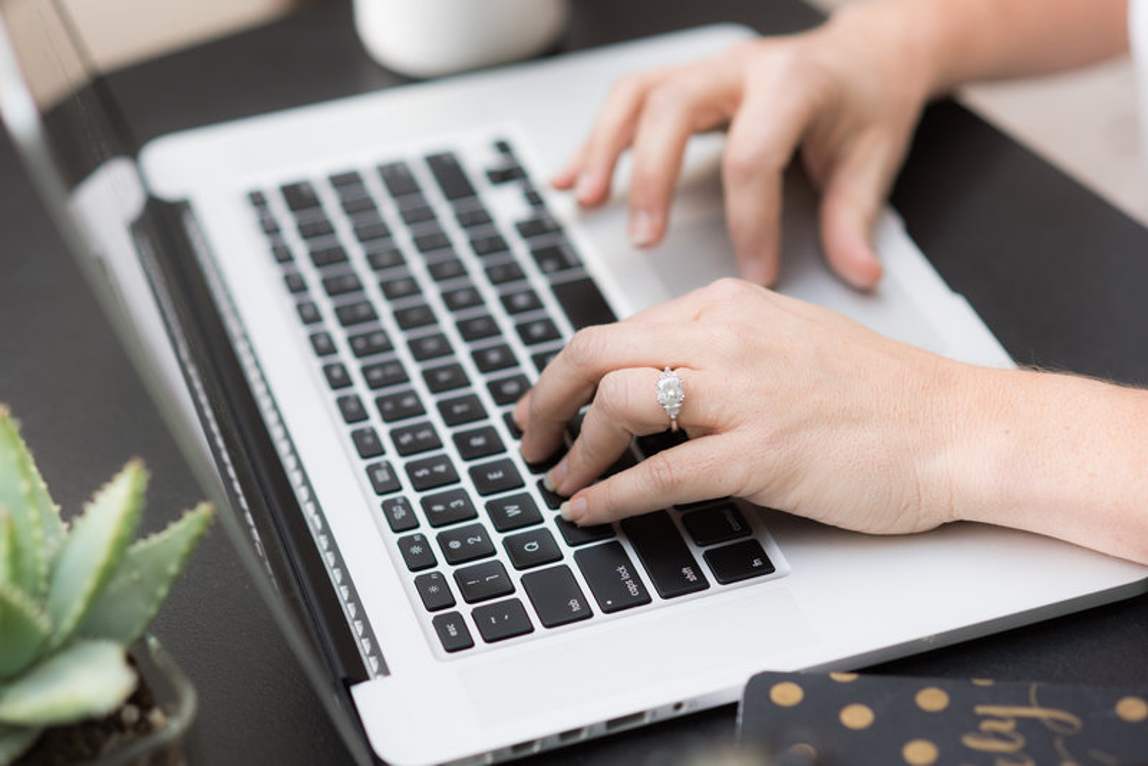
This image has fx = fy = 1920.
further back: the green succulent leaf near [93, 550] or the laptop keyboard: the laptop keyboard
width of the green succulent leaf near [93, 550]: 18 millimetres
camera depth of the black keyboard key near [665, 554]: 723 millimetres
